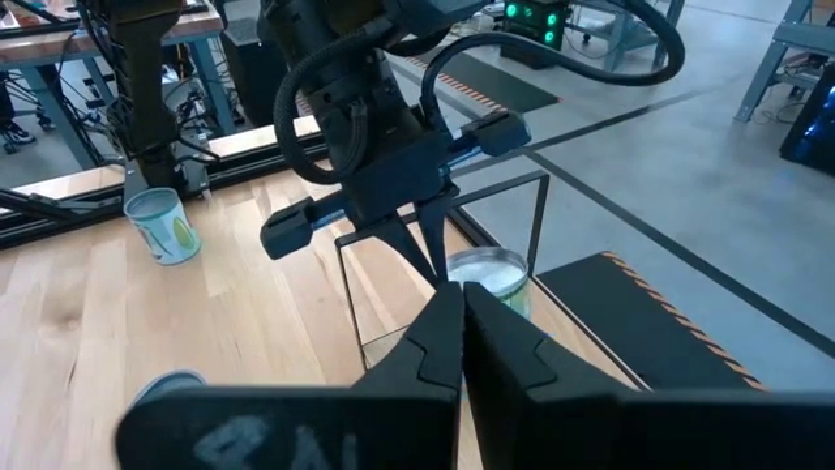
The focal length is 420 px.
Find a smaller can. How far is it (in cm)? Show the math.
Position in the image: (491, 266)
Opposite edges: (458, 253), (527, 289)
Span in pixels = √((527 - 458)² + (289 - 253)²) = 78 px
Real span ≈ 6.2 cm
Distance = focal length × real span / span in pixels = 420 × 6.2 / 78 = 33.4 cm
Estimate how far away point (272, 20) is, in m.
0.241
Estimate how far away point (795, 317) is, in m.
1.485
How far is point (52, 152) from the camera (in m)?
2.684
